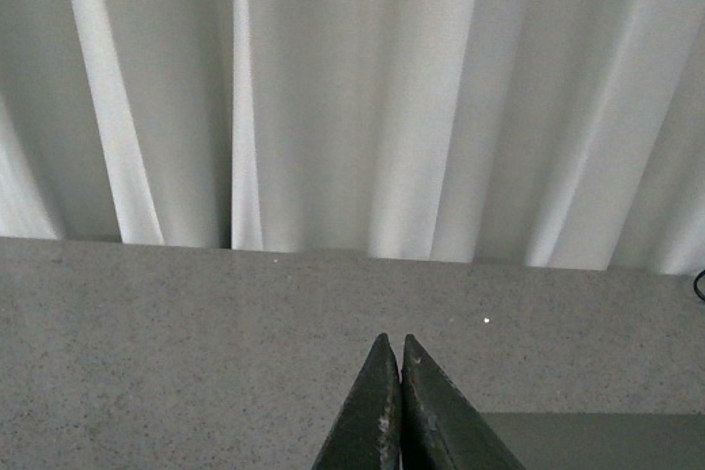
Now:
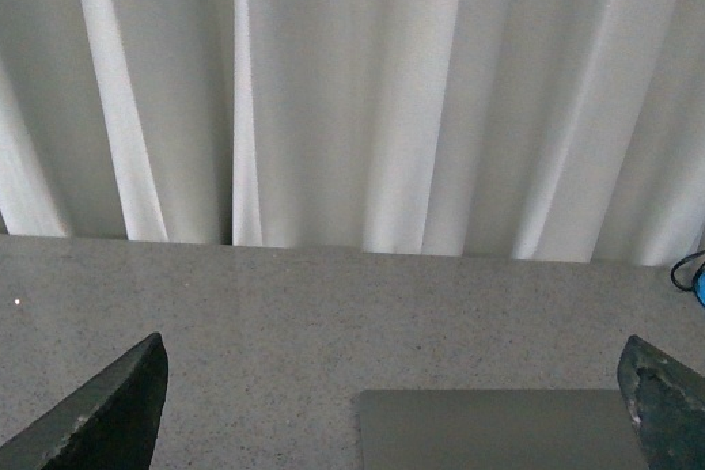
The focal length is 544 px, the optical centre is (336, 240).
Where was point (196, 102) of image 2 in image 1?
[192, 99]
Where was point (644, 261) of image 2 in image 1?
[665, 269]
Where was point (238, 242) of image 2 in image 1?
[237, 246]
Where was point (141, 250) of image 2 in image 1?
[135, 254]
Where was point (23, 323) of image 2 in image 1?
[9, 334]
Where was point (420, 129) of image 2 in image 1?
[431, 130]
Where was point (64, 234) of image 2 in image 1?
[55, 236]
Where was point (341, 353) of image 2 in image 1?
[345, 370]
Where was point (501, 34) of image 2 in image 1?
[520, 29]
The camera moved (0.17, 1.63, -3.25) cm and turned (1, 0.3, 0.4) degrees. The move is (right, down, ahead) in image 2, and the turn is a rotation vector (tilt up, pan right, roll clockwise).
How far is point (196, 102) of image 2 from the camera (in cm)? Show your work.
In image 1: (192, 99)
Lens distortion: small
Without the rotation = (192, 99) rotated by (-1, -0.3, -0.4) degrees = (189, 110)
Disparity in y = 110 - 102 = 8 px, too small to triangulate
Depth by eye ~ 57.1 cm
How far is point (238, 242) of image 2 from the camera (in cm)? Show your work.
In image 1: (237, 246)
Lens distortion: small
Without the rotation = (237, 246) rotated by (-1, -0.3, -0.4) degrees = (234, 256)
Disparity in y = 256 - 242 = 14 px
Pixels from centre = 256 - 240 = 16 px
Depth = (focal length * move down - pixels from centre * move ahead) / disparity = (544 * 1.63 - 16 * (-3.25)) / 14 = (886.72 - (-52)) / 14 = 938.72 / 14 = 67.1 cm
